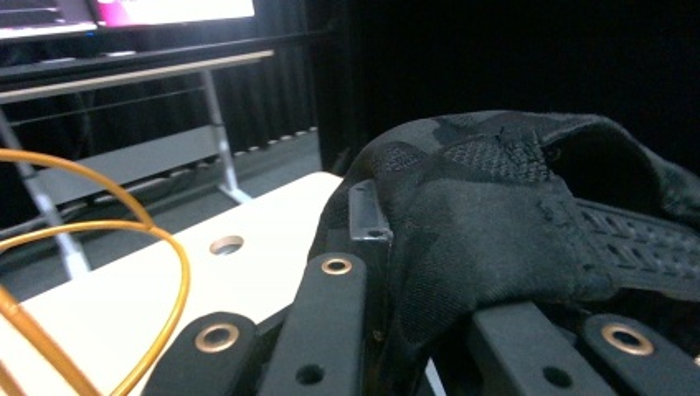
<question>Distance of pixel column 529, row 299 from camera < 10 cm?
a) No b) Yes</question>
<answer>b</answer>
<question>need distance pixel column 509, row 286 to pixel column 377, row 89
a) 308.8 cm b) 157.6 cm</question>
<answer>b</answer>
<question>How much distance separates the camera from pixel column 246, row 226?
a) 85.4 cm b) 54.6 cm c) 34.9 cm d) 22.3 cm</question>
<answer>b</answer>
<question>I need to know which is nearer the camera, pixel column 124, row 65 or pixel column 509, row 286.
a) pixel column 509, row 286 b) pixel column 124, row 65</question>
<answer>a</answer>
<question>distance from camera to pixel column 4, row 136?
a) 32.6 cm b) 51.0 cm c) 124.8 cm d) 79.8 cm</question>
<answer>c</answer>
